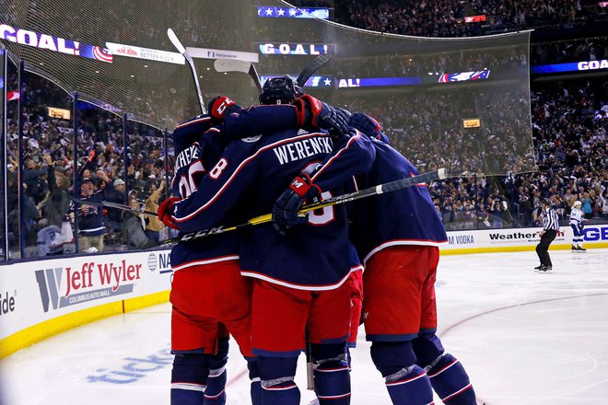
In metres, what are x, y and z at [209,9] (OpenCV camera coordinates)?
(-0.96, -1.97, 6.39)

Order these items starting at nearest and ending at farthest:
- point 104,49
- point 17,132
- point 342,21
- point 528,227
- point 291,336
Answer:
point 291,336 < point 17,132 < point 104,49 < point 528,227 < point 342,21

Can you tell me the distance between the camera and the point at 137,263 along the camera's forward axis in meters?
6.23

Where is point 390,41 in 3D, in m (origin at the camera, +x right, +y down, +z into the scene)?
(1.46, -2.73, 10.62)

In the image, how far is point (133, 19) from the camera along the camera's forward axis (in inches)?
226

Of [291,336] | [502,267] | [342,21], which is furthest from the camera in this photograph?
[342,21]

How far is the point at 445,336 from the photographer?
4211mm

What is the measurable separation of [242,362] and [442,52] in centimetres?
822

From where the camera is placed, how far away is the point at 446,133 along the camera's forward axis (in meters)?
10.3

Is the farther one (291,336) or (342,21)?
(342,21)

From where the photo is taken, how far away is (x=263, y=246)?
1752 millimetres

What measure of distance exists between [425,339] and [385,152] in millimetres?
633

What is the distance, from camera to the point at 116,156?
6039mm

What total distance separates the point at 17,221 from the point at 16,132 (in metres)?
0.63

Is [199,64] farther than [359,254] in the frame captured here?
Yes

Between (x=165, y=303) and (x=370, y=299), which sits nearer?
(x=370, y=299)

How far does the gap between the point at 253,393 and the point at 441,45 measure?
9.64 meters

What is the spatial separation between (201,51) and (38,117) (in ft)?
5.24

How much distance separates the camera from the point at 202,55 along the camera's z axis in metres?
5.93

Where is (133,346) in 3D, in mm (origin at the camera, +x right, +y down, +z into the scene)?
(-1164, 982, 4266)

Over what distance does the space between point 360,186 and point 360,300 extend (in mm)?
401

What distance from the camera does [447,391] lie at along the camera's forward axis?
2.06m

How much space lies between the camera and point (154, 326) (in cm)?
514
